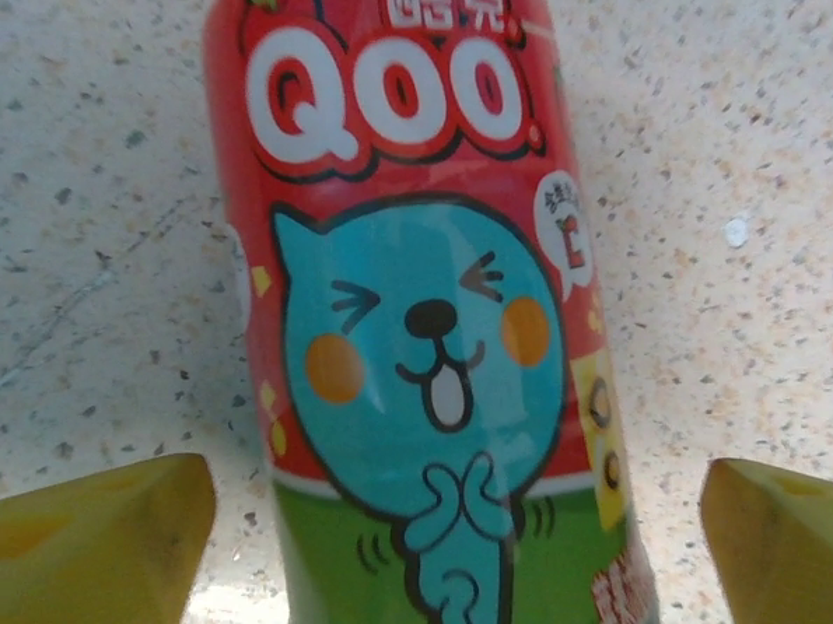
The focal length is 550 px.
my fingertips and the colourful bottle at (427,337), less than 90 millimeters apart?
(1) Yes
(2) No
(1) Yes
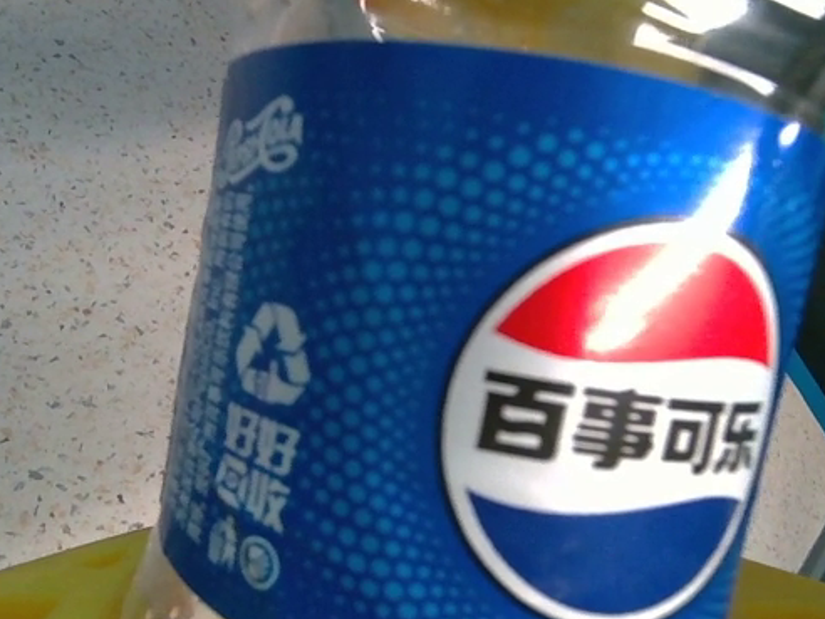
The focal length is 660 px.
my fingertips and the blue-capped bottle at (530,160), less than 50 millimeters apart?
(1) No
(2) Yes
(1) No
